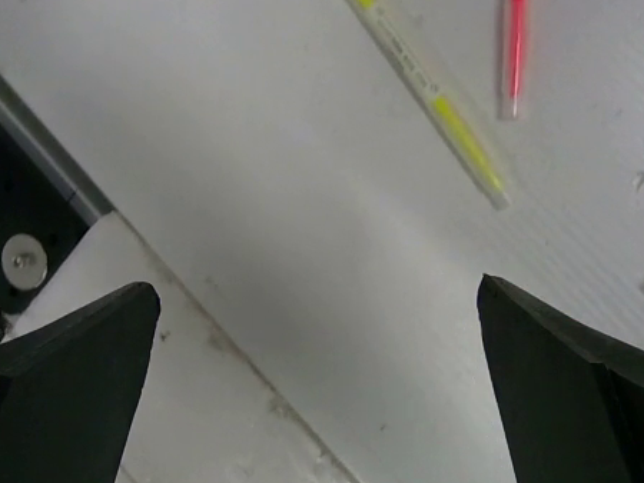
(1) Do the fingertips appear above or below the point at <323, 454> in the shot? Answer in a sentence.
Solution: The fingertips appear above the point at <323, 454> in the shot.
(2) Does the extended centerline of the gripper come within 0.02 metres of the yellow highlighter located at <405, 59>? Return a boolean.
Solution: false
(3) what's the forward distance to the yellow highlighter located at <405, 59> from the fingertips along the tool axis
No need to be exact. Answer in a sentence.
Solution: Ignoring sideways offset, the yellow highlighter located at <405, 59> is ahead of the fingertips along the tool axis by 0.13 metres.
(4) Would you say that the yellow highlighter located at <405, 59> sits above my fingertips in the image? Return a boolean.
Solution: True.
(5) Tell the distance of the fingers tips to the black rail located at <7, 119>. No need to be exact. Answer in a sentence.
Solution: The black rail located at <7, 119> is located 0.24 metres from the end effector's fingertips.
